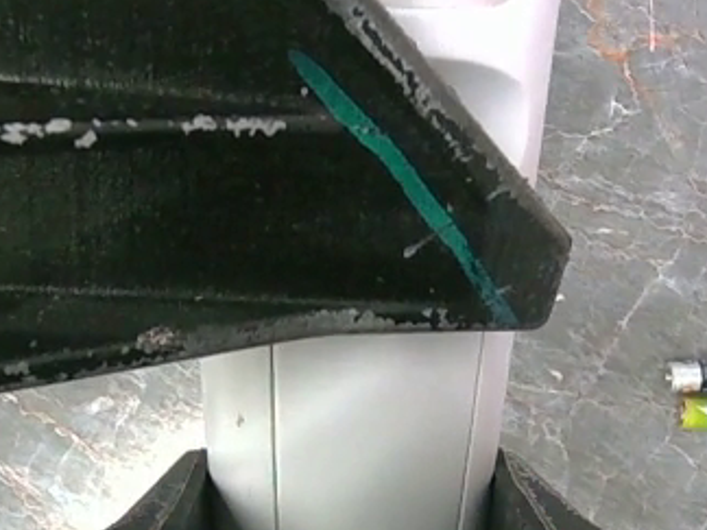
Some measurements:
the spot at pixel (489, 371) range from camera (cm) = 12
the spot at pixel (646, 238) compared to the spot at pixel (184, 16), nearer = spot at pixel (184, 16)
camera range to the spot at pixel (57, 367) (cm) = 8
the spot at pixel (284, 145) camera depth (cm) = 8
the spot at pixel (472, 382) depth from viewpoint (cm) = 12
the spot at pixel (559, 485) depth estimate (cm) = 27
